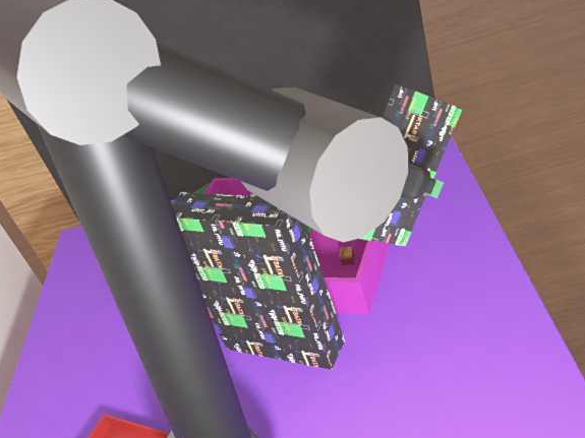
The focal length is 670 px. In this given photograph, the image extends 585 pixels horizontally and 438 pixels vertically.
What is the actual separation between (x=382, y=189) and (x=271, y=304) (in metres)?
0.452

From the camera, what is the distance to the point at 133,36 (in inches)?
19.67

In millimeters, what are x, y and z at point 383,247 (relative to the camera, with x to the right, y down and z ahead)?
(161, 51, 1194)

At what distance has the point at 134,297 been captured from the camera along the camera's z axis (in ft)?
2.038

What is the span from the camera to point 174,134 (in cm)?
53.5

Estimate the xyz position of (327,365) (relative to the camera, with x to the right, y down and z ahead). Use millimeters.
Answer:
(54, 228, 1040)

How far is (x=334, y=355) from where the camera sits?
1047 millimetres

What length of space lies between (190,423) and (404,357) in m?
0.416

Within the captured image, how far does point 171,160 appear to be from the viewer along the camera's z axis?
64.83 inches

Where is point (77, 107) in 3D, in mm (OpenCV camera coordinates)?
(-160, -83, 493)

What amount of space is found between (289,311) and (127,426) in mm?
322

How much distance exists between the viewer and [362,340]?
107.3 cm

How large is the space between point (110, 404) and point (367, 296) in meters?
0.467

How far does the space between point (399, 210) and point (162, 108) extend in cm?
40.2

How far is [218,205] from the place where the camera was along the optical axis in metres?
0.945

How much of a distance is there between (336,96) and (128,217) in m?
1.074

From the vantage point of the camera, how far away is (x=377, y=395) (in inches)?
38.75

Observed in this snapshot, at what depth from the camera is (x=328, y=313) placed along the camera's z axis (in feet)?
3.338
